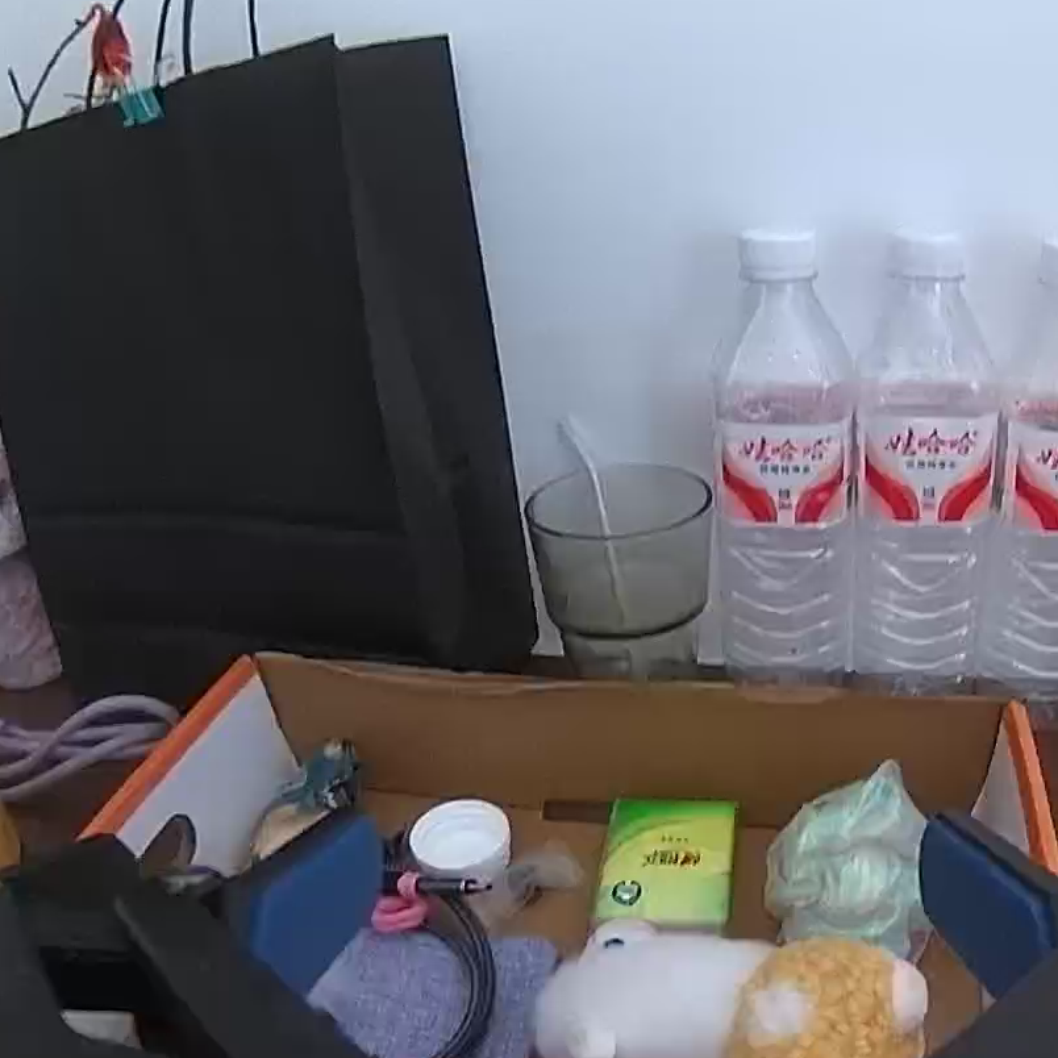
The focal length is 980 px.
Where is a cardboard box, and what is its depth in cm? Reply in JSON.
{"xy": [599, 717], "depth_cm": 39.1}
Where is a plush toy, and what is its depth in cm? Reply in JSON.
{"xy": [720, 1006], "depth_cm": 26.6}
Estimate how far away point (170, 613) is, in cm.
45.6
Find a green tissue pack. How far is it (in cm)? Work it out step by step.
Location: (667, 856)
Opposite edges: (601, 862), (734, 867)
Size in pixels = √((734 - 601)² + (867 - 862)²) = 133 px
Actual size ≈ 5.0 cm
Distance = focal length × actual size / size in pixels = 980 × 5.0 / 133 = 36.8 cm
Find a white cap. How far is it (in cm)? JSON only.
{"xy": [461, 838], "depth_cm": 38.4}
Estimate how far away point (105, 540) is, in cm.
44.5
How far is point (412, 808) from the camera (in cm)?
42.4
